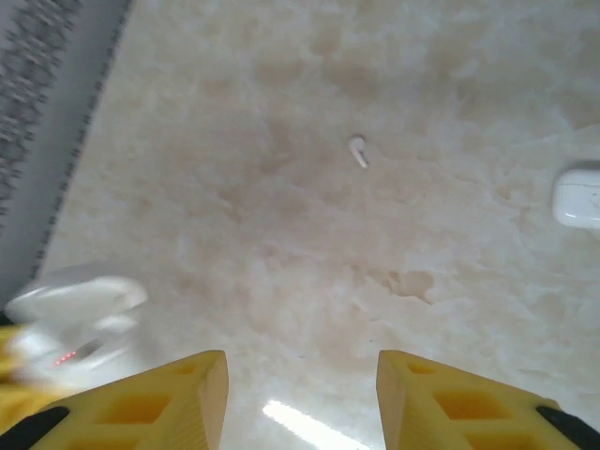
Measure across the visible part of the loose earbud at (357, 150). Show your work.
Physical size ≈ 3.0 cm
Edge pixels: (355, 135), (359, 164)
Size in the image = √((359 - 355)² + (164 - 135)²) = 29 px
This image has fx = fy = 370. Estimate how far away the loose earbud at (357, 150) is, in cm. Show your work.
Distance from the camera = focal length · physical size / size in the image = 370 · 3.0 / 29 = 38.3 cm
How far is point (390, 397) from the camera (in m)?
0.082
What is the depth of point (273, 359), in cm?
37.3
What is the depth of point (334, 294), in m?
0.358
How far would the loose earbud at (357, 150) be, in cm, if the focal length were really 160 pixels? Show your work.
Distance from the camera = focal length · physical size / size in the image = 160 · 3.0 / 29 = 16.6 cm
